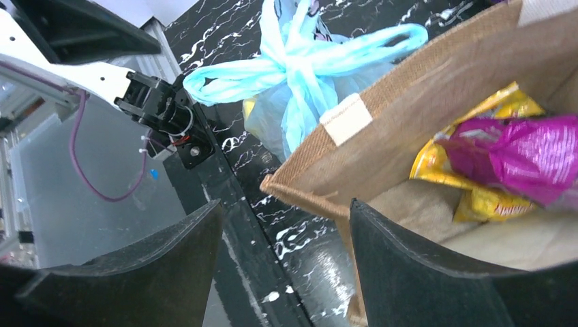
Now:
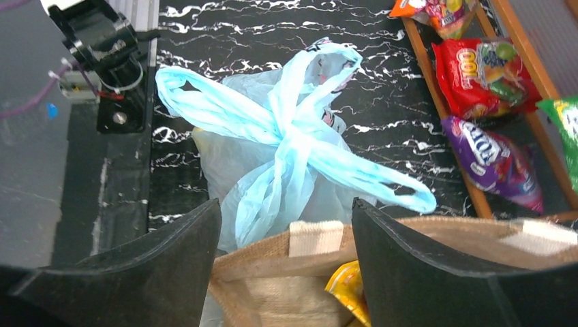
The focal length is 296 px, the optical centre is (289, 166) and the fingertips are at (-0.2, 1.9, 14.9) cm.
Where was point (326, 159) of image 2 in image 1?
[327, 62]
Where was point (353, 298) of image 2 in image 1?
[440, 173]
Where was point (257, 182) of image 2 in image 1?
[290, 114]
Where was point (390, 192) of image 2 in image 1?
[385, 49]
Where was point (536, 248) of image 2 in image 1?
[560, 6]
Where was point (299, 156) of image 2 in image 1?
[305, 73]
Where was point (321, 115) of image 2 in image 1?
[312, 38]
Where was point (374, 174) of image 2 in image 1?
[367, 45]
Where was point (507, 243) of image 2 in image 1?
[528, 22]
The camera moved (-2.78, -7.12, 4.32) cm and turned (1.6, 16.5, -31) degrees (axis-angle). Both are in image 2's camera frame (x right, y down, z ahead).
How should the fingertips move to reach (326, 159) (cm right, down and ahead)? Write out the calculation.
Same point in image 1: (327, 62)
Lens distortion: small
Without the rotation = (327, 62) rotated by (-1.6, -16.5, 31) degrees = (290, 84)
Shift in y = 84 - 159 = -75 px
Pixels from centre = 84 - 166 = -82 px
Depth = (focal length · move down - pixels from centre · move ahead) / shift = (296 · (-7.12) - (-82) · 4.32) / (-75) = (-2107.52 - (-354.24)) / (-75) = -1753.28 / (-75) = 23.4 cm
Right of the camera = (x - centre x) · depth / focal length = (326 - 289) · 23.4 / 296 = 2.9 cm
Down from the camera = (y - centre y) · depth / focal length = (159 - 166) · 23.4 / 296 = -0.6 cm
Offset = (right, down, depth) - fingertips = (2.9, -0.6, 23.4) - (-0.2, 1.9, 14.9) = (3.1, -2.5, 8.5) cm
Would the fingertips close on that exact spot? no
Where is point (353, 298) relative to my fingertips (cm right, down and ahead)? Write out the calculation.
Same point in image 1: (440, 173)
Lens distortion: small
Without the rotation = (440, 173) rotated by (-1.6, -16.5, 31) degrees = (324, 229)
Shift in y = 229 - 298 = -69 px
Pixels from centre = 229 - 166 = 63 px
Depth = (focal length · move down - pixels from centre · move ahead) / shift = (296 · (-7.12) - 63 · 4.32) / (-69) = (-2107.52 - 272.16) / (-69) = -2379.68 / (-69) = 34.5 cm
Right of the camera = (x - centre x) · depth / focal length = (353 - 289) · 34.5 / 296 = 7.5 cm
Down from the camera = (y - centre y) · depth / focal length = (298 - 166) · 34.5 / 296 = 15.4 cm
Offset = (right, down, depth) - fingertips = (7.5, 15.4, 34.5) - (-0.2, 1.9, 14.9) = (7.7, 13.5, 19.6) cm
Would the fingertips close on that exact spot? no
